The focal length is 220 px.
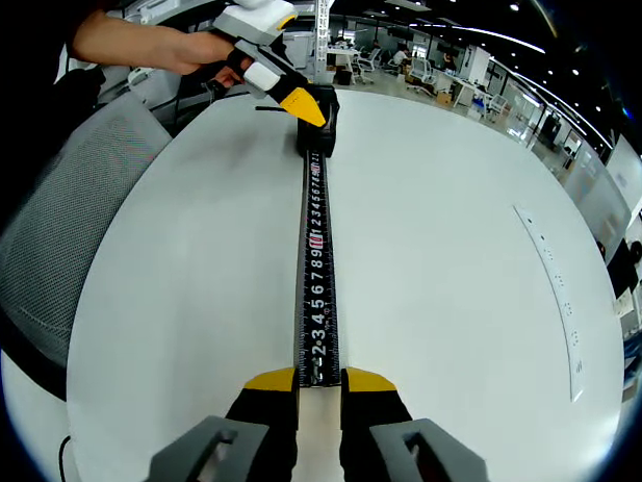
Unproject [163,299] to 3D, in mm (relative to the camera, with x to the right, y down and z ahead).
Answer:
(-132, 46, 146)

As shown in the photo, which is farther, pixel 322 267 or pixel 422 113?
pixel 422 113

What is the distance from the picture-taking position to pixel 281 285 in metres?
0.16

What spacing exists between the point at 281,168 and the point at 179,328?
191mm

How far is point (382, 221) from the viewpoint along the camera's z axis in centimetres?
19.5

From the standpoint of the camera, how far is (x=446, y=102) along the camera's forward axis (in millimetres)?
3028

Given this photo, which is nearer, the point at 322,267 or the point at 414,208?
the point at 322,267

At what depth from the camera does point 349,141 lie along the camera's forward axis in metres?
0.28

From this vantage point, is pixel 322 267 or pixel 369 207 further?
pixel 369 207

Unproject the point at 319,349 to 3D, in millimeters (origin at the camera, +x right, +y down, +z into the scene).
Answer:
(-1, 61, 113)

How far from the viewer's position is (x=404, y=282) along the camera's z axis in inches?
6.32

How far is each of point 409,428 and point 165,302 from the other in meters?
0.19

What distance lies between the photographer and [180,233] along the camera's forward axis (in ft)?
0.60

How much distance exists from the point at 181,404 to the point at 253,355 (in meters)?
0.07

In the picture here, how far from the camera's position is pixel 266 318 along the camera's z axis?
5.63 inches

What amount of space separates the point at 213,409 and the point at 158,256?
145 millimetres

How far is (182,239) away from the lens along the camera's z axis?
0.18 m
